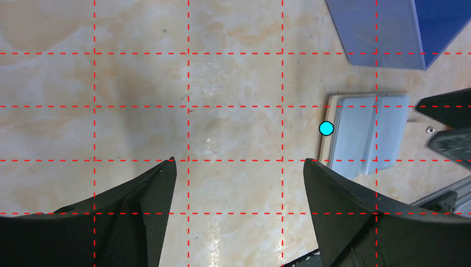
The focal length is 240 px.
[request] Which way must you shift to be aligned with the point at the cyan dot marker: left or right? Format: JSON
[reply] {"estimate": "right"}
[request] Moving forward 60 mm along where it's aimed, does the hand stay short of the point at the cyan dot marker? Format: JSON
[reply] {"estimate": true}
